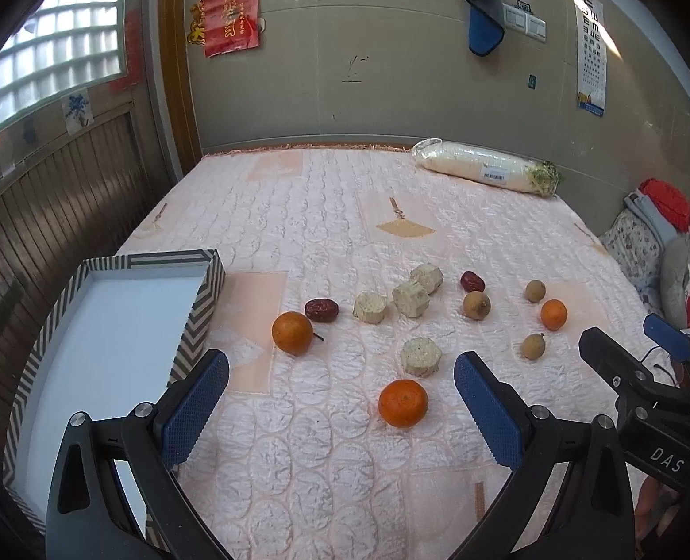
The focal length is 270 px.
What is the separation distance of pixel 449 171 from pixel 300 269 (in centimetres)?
35.9

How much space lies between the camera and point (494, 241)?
0.330 metres

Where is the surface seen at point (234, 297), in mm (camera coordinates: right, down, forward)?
(-108, 18, 251)

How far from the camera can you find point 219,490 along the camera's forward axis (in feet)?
0.419

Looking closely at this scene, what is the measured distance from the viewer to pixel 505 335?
0.729 feet

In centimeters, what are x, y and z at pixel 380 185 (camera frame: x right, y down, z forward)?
(5.9, -15.8, 43.3)

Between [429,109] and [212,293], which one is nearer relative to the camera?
[212,293]

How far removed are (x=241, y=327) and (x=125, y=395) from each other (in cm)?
13.2

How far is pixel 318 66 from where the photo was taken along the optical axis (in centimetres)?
55.0

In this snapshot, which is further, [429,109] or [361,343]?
[429,109]

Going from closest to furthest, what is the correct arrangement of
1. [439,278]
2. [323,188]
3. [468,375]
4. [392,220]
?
[468,375]
[439,278]
[392,220]
[323,188]

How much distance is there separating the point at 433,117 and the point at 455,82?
133 millimetres

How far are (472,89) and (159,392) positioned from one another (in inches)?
36.11

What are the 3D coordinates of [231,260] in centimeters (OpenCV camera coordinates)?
(-12.9, -2.2, 29.0)

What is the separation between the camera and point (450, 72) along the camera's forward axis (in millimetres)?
548

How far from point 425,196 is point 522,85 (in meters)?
0.634

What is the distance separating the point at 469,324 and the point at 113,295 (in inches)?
15.59

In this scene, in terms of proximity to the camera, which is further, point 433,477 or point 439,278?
point 439,278

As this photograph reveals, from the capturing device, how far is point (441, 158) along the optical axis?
44.4 cm

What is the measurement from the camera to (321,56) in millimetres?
530

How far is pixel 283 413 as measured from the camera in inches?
6.85

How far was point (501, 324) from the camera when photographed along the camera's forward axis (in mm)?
232

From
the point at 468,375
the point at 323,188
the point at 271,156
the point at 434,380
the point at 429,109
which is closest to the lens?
the point at 468,375
